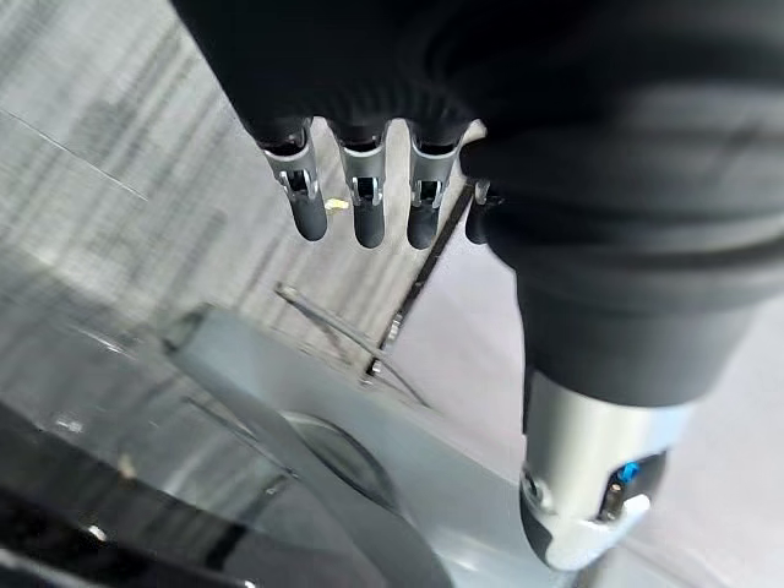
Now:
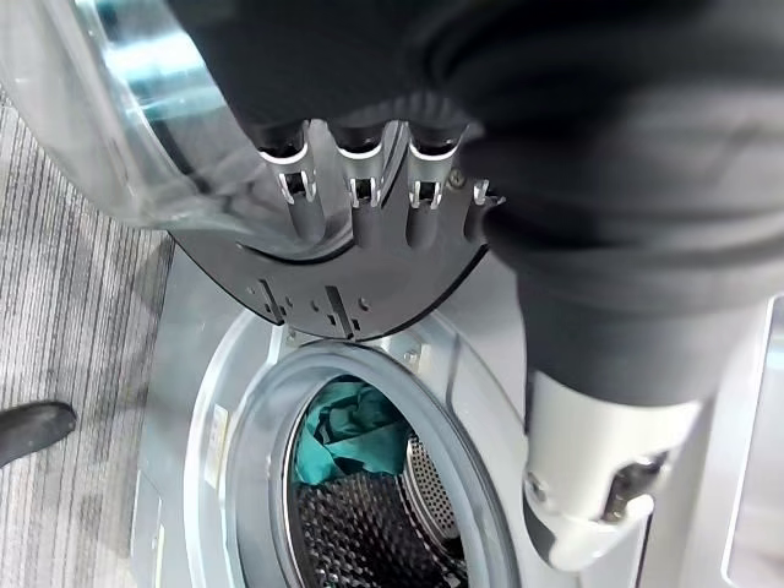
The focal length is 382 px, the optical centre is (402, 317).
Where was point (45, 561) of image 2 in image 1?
out of view
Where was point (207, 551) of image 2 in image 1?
out of view
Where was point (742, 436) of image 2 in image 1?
out of view
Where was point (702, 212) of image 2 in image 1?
on the gripper
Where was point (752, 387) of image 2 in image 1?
out of view
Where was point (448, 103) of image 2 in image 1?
on the gripper
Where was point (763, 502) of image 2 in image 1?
out of view
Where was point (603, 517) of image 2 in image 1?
on the gripper
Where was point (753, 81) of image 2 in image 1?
on the gripper
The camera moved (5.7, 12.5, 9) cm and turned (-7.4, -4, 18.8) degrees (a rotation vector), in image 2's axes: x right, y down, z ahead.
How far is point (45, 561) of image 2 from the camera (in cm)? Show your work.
Same point in image 1: out of view, so can't triangulate
Depth ≈ 51.1 cm
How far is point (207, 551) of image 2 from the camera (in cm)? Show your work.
Same point in image 1: out of view, so can't triangulate
Depth ≈ 45.2 cm
